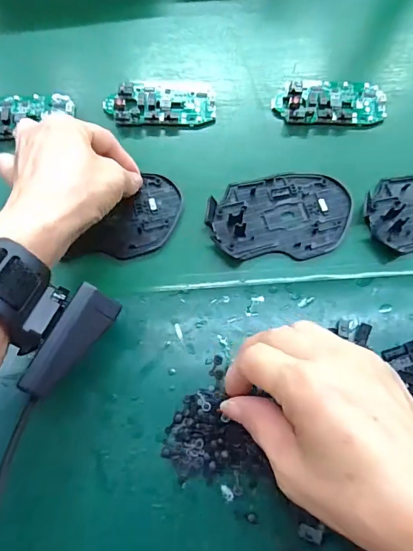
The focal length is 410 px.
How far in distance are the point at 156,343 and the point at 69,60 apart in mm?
276

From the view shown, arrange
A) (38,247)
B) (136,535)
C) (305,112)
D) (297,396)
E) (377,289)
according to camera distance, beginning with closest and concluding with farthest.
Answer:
(297,396) → (38,247) → (136,535) → (377,289) → (305,112)

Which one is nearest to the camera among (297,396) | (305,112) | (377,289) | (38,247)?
(297,396)

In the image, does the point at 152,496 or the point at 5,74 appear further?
the point at 5,74

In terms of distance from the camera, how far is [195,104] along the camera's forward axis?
1.181ft

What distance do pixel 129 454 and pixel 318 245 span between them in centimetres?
20.2

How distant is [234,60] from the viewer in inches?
15.18

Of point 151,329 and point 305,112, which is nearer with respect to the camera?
point 151,329

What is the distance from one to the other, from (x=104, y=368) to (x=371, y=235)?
0.746 ft

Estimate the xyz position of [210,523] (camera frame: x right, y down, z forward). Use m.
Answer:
(0.002, 0.154, 0.254)

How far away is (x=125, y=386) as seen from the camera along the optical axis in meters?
0.280

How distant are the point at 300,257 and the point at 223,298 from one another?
6.9 cm

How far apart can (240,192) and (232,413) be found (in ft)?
0.583

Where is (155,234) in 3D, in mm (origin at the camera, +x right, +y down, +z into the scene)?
(-40, -32, 319)

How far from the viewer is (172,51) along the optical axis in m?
0.389

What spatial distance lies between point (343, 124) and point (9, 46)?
1.022 feet

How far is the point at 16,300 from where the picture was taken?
0.203m

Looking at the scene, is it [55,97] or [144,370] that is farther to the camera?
[55,97]

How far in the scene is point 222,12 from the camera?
417 mm

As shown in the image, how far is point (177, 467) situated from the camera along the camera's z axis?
26.1 cm

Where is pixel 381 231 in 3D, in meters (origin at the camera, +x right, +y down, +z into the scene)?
(0.137, -0.034, 0.321)

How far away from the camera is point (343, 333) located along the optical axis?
285 mm

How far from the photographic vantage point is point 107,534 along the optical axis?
25.5cm
